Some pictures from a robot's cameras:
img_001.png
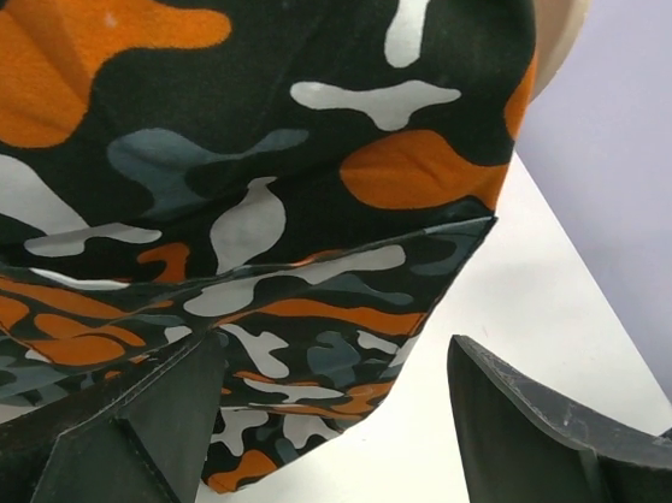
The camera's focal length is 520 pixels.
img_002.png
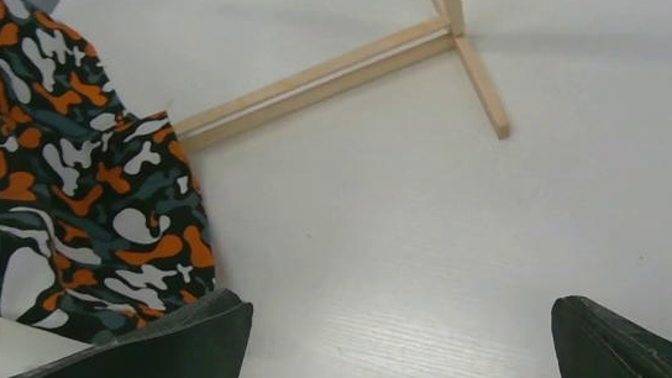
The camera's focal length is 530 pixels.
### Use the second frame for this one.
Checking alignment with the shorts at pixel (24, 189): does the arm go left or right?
left

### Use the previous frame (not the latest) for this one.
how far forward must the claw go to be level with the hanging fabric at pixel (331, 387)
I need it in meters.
0.032 m

